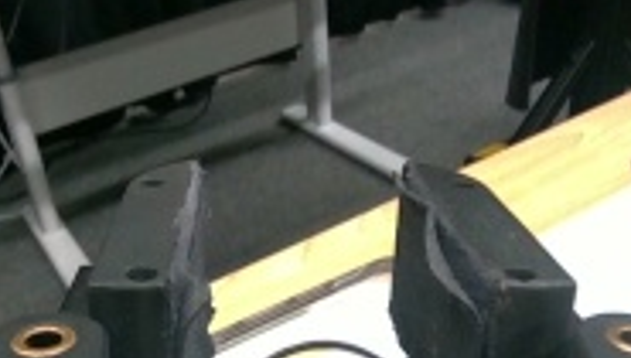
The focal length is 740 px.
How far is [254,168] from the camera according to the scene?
1.83m

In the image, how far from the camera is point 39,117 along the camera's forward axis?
62.56 inches

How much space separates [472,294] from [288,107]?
2.02 meters

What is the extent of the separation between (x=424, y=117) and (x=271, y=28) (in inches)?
18.20

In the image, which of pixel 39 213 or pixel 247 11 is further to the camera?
pixel 247 11

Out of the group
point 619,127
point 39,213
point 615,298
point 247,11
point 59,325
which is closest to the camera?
point 59,325

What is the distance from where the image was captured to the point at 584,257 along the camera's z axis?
14.53 inches

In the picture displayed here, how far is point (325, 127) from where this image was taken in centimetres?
192.3

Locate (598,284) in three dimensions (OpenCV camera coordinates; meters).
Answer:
(0.130, 0.050, 0.351)

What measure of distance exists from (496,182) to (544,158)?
0.147ft

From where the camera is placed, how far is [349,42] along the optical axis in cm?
250.7

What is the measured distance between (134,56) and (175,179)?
1.64m

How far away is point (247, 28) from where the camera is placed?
181.6cm

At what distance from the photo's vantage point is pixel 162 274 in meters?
0.08

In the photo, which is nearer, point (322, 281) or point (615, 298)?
point (615, 298)

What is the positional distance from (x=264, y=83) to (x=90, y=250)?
0.91 meters

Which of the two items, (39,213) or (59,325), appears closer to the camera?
(59,325)

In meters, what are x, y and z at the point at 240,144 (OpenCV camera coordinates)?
(-0.200, -0.086, 1.948)

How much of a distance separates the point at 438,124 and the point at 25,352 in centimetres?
190.7

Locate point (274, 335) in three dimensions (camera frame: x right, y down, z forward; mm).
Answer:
(-20, 74, 345)

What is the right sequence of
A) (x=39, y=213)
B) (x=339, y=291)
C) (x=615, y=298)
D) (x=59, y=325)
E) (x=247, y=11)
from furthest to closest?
(x=247, y=11) → (x=39, y=213) → (x=339, y=291) → (x=615, y=298) → (x=59, y=325)

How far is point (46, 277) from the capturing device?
1519 millimetres

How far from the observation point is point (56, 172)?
1.90 meters
